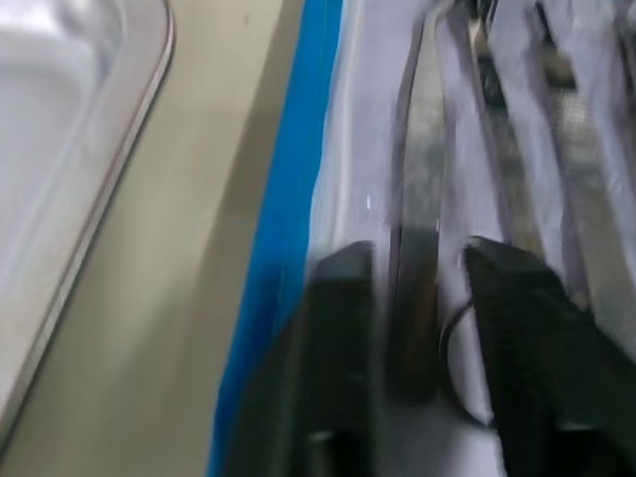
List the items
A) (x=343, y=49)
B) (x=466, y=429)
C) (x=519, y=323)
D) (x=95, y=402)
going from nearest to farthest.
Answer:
(x=519, y=323), (x=466, y=429), (x=95, y=402), (x=343, y=49)

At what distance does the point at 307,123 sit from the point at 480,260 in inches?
2.24

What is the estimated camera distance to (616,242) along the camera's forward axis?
11.1 centimetres

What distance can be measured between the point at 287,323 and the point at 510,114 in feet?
0.284

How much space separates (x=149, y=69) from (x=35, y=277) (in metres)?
0.060

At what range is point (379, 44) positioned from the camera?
0.148 m

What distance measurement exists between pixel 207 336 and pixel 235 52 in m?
0.084

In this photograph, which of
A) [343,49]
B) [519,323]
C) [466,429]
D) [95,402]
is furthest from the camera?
[343,49]

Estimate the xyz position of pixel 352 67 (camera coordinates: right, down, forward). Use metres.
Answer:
(0.009, -0.044, 0.143)

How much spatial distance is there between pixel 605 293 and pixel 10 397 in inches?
4.65

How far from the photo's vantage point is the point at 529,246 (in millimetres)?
112

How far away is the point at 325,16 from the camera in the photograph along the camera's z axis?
15.2cm

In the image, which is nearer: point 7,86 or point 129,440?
point 129,440

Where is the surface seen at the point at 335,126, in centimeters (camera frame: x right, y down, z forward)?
(0.4, -2.6, 13.0)

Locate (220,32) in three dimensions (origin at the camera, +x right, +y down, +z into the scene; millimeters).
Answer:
(-29, -62, 166)

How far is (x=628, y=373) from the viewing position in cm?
6.3

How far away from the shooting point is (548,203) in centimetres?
11.7

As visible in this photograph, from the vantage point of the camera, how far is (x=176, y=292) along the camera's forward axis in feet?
0.421

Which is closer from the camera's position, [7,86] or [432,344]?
[432,344]

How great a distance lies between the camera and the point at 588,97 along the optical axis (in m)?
0.137

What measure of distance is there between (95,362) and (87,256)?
0.025 metres

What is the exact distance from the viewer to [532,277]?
81 mm

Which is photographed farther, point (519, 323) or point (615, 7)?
point (615, 7)
